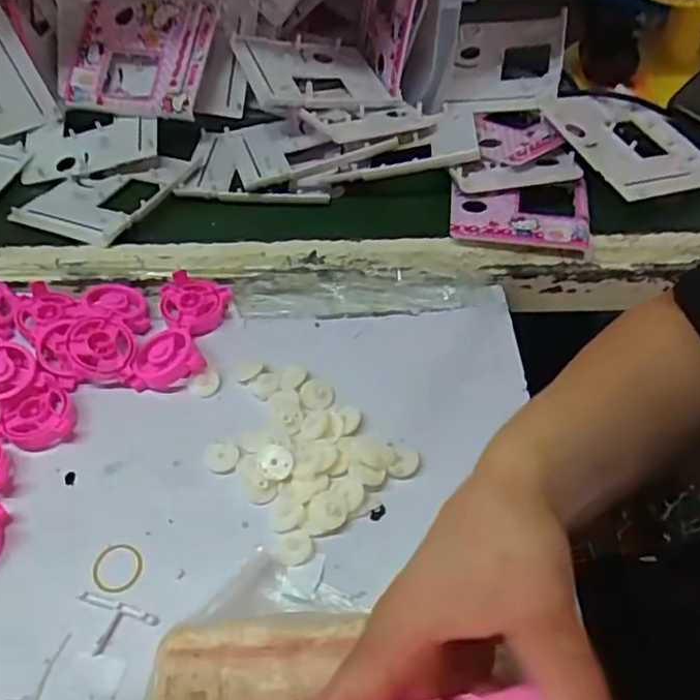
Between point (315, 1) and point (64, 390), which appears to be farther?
point (315, 1)

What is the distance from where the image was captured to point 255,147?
0.659 meters

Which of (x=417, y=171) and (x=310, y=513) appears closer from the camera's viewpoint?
(x=310, y=513)

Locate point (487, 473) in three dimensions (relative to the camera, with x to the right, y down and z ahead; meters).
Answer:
(0.058, 0.053, 0.279)

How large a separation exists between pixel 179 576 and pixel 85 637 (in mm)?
59

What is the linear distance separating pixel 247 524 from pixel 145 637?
0.282 ft

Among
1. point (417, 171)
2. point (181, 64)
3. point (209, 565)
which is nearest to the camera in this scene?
point (209, 565)

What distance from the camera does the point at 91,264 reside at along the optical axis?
0.541 m

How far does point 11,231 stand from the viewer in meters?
0.581

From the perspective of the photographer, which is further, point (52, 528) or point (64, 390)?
point (64, 390)

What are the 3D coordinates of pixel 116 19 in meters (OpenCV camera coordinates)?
(-0.236, -0.333, 0.673)

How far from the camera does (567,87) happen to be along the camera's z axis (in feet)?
2.158

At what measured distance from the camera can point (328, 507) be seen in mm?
390

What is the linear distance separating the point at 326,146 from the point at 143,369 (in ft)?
0.985

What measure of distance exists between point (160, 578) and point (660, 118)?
60.8cm

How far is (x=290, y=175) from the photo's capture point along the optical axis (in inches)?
23.26

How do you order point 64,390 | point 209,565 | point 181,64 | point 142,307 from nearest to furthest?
point 209,565 → point 64,390 → point 142,307 → point 181,64

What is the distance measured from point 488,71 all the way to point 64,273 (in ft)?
1.531

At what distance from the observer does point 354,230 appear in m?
0.627

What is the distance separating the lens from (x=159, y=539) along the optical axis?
0.393 meters

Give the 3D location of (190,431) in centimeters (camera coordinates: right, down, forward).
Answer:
(-10.9, 5.6, 44.2)

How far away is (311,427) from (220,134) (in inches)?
15.24

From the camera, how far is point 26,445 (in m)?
0.437
